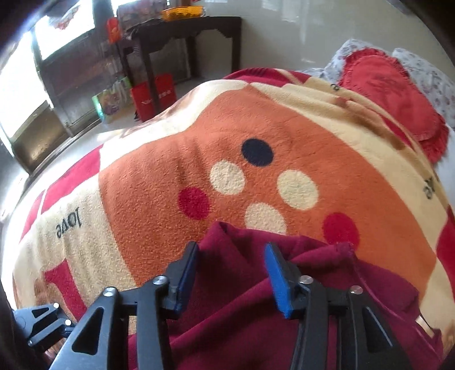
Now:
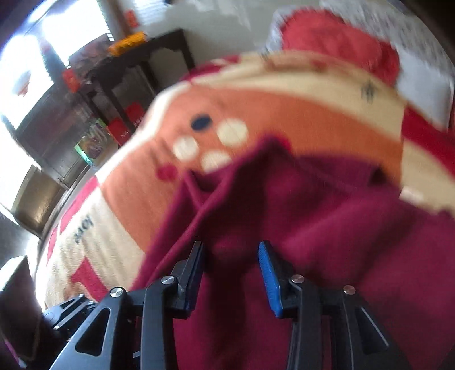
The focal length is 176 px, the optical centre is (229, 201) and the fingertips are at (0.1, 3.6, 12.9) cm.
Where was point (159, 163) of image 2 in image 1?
[187, 184]
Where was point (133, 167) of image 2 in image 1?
[149, 172]
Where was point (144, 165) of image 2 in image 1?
[164, 176]
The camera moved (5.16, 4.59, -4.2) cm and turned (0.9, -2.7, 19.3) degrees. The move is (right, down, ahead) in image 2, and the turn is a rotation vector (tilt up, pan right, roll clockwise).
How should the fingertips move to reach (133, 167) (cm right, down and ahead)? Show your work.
Same point in image 1: (149, 172)
Lens distortion: too large to triangulate
Depth ≈ 21.0 cm
Right of the camera ≈ -12.9 cm
Down from the camera ≈ -4.5 cm
Offset = (right, down, depth) - fingertips = (-12.9, -4.5, 21.0) - (0.1, 3.6, 12.9) = (-13.0, -8.1, 8.1) cm
Between the fingers? no
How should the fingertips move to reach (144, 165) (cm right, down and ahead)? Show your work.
Same point in image 1: (164, 176)
Lens distortion: too large to triangulate
Depth ≈ 20.6 cm
Right of the camera ≈ -10.9 cm
Down from the camera ≈ -4.6 cm
Offset = (right, down, depth) - fingertips = (-10.9, -4.6, 20.6) - (0.1, 3.6, 12.9) = (-11.0, -8.2, 7.7) cm
Between the fingers? no
